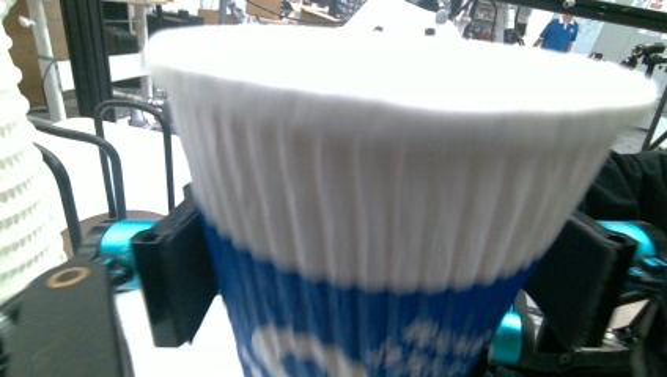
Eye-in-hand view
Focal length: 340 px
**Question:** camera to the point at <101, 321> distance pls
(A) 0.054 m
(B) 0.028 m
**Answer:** A

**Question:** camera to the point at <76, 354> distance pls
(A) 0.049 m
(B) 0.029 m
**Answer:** A

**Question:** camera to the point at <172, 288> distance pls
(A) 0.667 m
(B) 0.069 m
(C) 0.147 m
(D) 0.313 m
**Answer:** B

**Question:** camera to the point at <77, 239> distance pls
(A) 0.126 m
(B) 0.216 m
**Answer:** B

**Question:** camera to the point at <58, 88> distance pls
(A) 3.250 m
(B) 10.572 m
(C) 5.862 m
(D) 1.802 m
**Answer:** D

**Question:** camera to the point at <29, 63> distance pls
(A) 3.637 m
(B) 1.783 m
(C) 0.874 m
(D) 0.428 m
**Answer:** B

